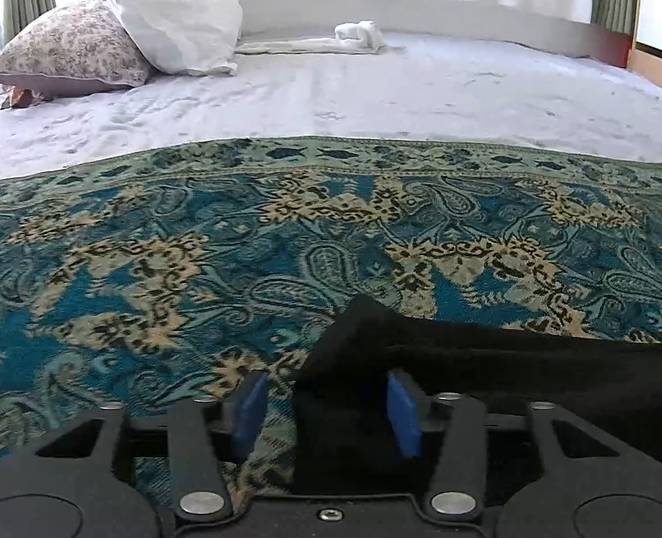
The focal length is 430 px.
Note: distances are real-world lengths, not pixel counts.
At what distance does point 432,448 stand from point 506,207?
0.28 m

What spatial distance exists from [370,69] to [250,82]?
0.25 metres

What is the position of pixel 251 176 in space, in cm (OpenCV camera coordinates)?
(-7.0, -8.1, 36.7)

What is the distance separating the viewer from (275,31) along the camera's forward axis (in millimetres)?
1265

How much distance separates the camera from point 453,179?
1.201ft

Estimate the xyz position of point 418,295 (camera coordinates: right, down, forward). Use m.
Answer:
(0.050, 0.015, 0.240)

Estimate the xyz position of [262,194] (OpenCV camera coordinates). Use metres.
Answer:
(-0.055, -0.060, 0.343)

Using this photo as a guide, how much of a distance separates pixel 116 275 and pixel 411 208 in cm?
21.8

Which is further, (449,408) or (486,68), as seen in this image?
(486,68)

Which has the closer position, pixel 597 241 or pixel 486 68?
pixel 597 241

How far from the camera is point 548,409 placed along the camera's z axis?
90 millimetres

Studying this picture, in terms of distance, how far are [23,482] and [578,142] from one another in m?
0.61

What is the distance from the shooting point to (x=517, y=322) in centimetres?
22.1

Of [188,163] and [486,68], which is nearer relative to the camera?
[188,163]

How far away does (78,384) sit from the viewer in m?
0.18

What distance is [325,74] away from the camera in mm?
745

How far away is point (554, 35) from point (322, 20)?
0.89m

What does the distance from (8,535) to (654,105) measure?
3.697 ft

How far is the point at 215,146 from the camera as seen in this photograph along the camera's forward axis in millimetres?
417

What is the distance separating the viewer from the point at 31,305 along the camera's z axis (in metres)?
0.23

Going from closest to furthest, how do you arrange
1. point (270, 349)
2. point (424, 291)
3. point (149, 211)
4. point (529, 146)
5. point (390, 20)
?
point (270, 349) → point (424, 291) → point (149, 211) → point (529, 146) → point (390, 20)

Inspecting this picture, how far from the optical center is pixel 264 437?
16.7 cm

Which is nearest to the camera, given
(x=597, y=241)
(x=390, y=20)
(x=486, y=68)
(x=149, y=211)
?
(x=597, y=241)
